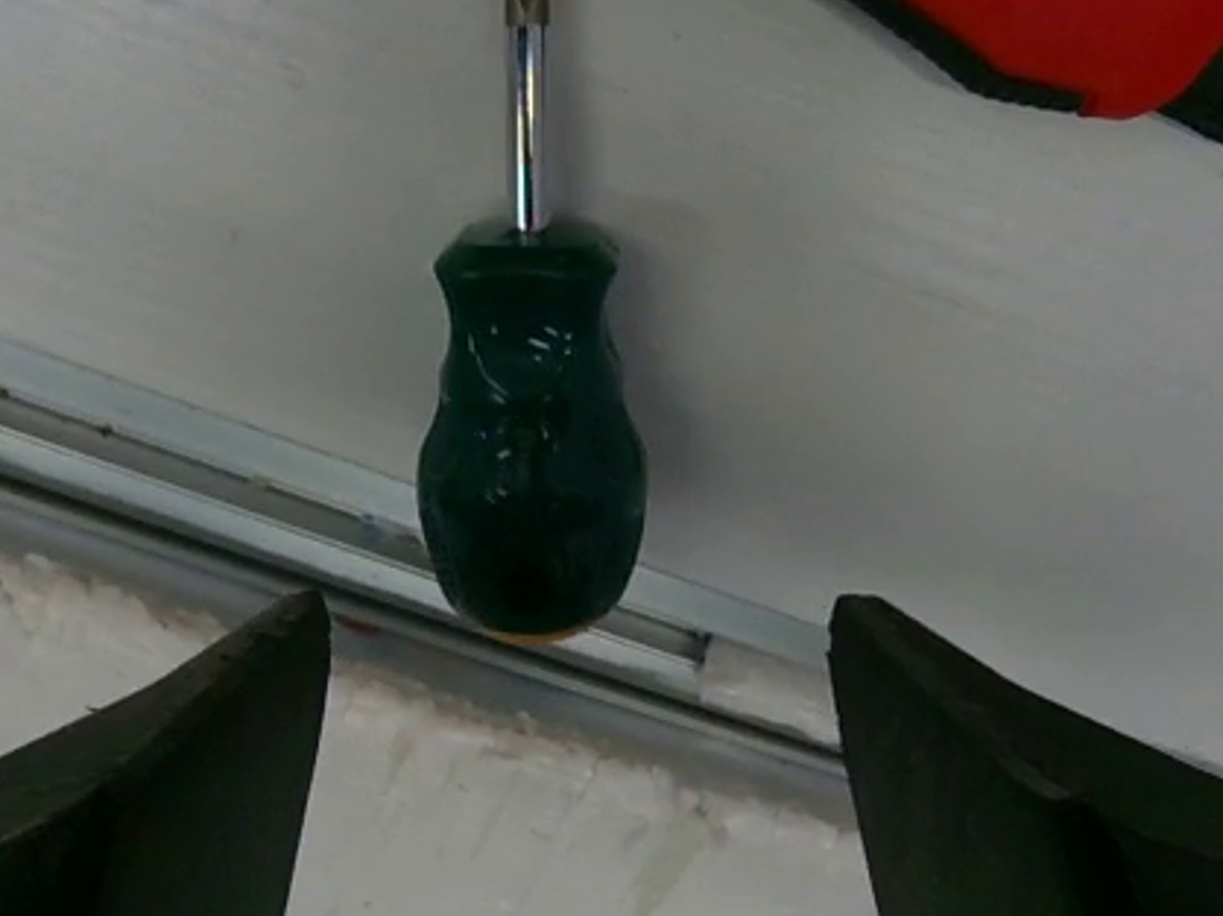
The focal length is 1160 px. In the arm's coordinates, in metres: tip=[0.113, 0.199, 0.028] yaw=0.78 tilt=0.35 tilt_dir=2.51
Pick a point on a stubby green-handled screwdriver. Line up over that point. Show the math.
Stubby green-handled screwdriver: at (533, 466)
Where the gripper would land: (582, 564)
Error right in the image ≈ -0.006 m
Error up in the image ≈ 0.015 m
Image right, in the arm's axes = (cos(yaw), sin(yaw)) = (cos(0.78), sin(0.78)) = (0.711, 0.703)
Image up, in the arm's axes = (-sin(yaw), cos(yaw)) = (-0.703, 0.711)
Move = error right × image right + error up × image up = -0.006 × (0.711, 0.703) + 0.015 × (-0.703, 0.711) = (-0.015, 0.006) m
New position = tip + move = (0.113, 0.199) + (-0.015, 0.006) = (0.098, 0.205) m
Distance to move = √((-0.015)² + 0.006²) = 0.016 m
Lined up already (within 0.02 m)? 0.016 < 0.02, so yes
